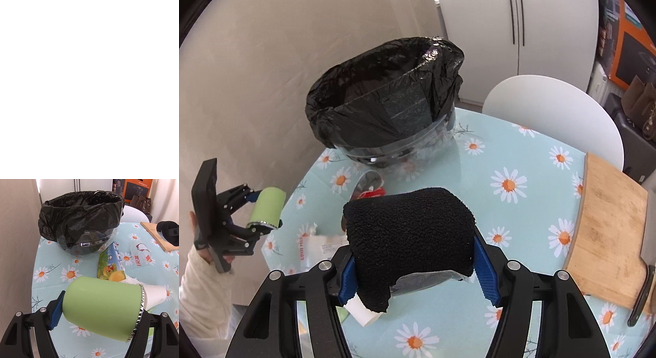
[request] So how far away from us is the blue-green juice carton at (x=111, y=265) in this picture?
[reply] 21.3cm
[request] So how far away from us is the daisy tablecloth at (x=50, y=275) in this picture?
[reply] 27.1cm
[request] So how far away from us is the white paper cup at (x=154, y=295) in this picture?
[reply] 17.4cm
